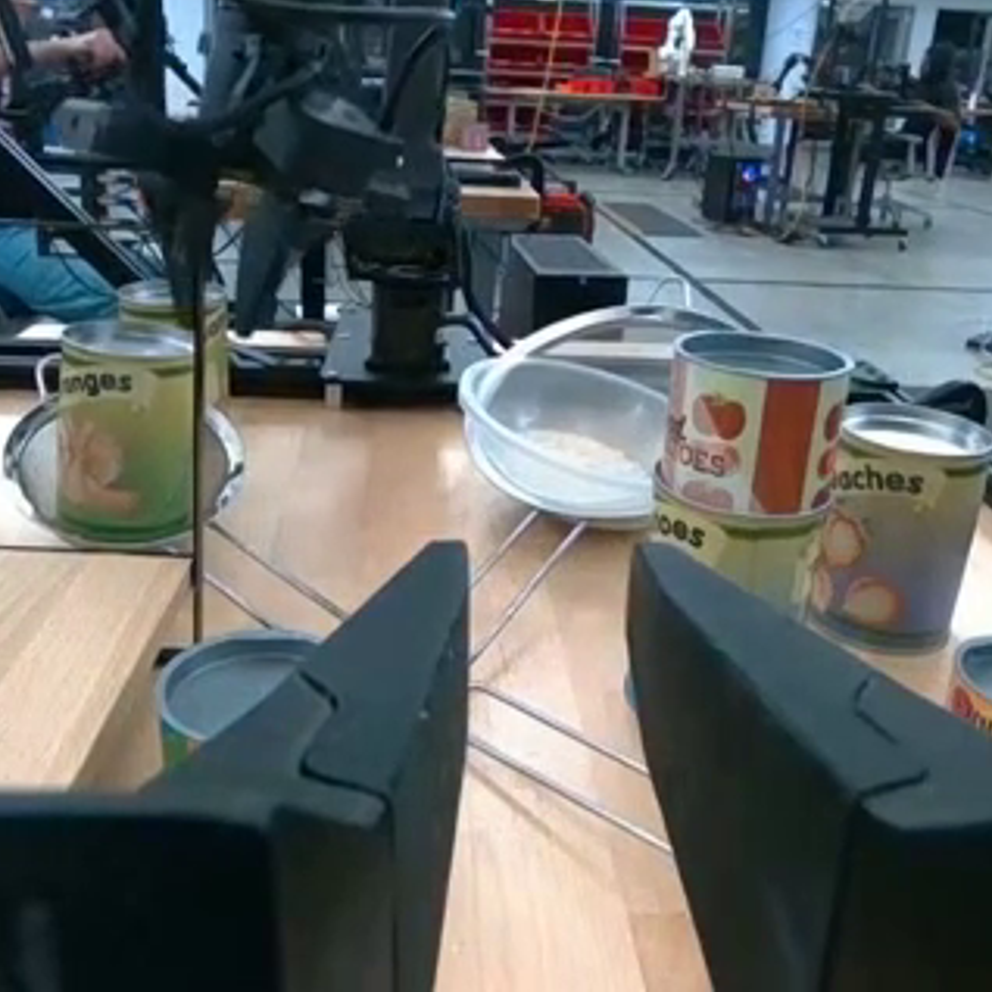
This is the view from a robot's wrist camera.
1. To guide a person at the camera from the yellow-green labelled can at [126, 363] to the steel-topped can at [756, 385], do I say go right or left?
right
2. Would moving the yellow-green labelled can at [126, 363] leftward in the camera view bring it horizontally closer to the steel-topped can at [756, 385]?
no
